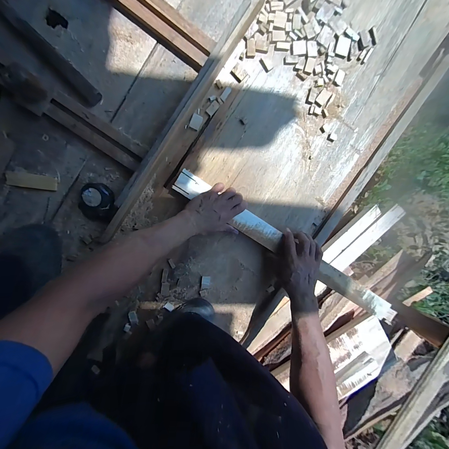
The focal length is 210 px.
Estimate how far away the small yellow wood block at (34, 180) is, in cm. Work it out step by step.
Opposite edges: (5, 176), (58, 184)
True size ~ 11.9 cm
Apparent size = sqrt((58 - 5)**2 + (184 - 176)**2) = 54 px
Depth = focal length * true size / apparent size = 210 * 11.9 / 54 = 46.3 cm
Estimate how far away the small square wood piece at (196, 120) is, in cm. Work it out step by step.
Opposite edges: (199, 114), (192, 129)
True size ~ 3.8 cm
Apparent size = sqrt((199 - 192)**2 + (129 - 114)**2) = 17 px
Depth = focal length * true size / apparent size = 210 * 3.8 / 17 = 46.9 cm
